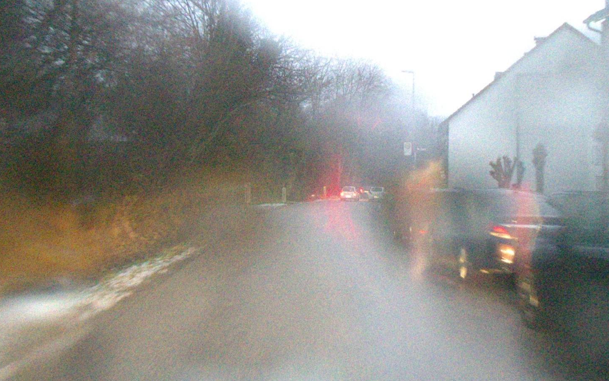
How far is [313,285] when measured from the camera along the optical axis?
995cm

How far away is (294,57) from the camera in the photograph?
23.5 meters

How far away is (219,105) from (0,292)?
1553 cm

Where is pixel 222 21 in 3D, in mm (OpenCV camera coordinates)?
(-2660, -5241, 21963)

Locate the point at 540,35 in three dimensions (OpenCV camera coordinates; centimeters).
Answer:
(1381, -864, 3958)

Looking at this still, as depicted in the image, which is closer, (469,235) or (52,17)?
(469,235)

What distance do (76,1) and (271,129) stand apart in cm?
3764

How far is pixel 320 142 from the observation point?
2888 inches

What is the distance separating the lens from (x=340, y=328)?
7139 millimetres

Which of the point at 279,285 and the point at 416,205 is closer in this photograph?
the point at 279,285

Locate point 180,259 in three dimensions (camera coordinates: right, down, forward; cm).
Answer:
(-241, 128, 1327)

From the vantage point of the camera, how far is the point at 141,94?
688 inches

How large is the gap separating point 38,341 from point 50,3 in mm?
8041

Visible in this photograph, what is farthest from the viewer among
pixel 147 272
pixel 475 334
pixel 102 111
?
pixel 102 111

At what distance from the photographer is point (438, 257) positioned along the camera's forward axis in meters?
13.5

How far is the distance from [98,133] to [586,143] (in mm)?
31237

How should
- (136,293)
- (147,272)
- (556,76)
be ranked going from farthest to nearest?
(556,76)
(147,272)
(136,293)

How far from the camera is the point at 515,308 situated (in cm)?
842

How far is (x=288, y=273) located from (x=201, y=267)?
1548mm

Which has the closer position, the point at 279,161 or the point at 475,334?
the point at 475,334

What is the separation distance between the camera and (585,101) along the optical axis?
38.8m

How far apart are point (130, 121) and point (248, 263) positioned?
7394 millimetres

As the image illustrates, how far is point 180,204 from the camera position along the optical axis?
27.5 m
